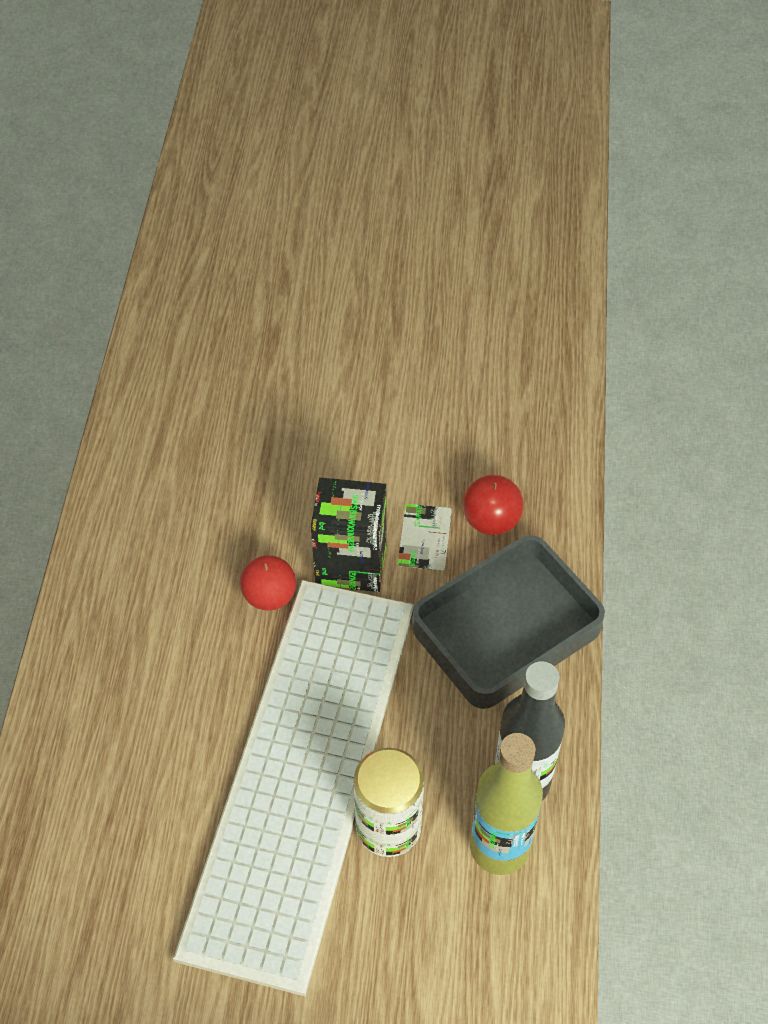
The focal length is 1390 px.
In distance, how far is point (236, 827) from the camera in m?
1.389

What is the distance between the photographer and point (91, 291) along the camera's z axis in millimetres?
2857

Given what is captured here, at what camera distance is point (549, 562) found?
156.1 cm

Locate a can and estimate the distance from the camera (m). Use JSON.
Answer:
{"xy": [388, 801], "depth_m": 1.293}

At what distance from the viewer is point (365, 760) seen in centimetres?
131.6

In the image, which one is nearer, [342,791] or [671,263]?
[342,791]

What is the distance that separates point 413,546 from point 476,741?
9.85 inches

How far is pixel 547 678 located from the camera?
1242 mm

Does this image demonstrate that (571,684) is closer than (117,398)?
Yes

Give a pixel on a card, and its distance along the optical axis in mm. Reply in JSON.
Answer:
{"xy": [424, 537], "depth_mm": 1601}

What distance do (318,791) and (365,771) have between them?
11.8 centimetres

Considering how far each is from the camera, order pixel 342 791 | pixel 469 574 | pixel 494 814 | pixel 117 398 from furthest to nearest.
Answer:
pixel 117 398, pixel 469 574, pixel 342 791, pixel 494 814

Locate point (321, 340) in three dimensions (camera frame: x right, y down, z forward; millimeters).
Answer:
(-79, -218, 1770)

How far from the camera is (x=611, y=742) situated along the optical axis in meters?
2.292

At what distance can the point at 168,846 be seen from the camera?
1.395 metres

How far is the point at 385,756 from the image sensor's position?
1.318 metres

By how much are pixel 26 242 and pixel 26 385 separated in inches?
15.43

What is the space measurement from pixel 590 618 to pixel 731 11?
2343 mm

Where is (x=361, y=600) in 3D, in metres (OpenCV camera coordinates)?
(-0.025, 0.098, 1.536)
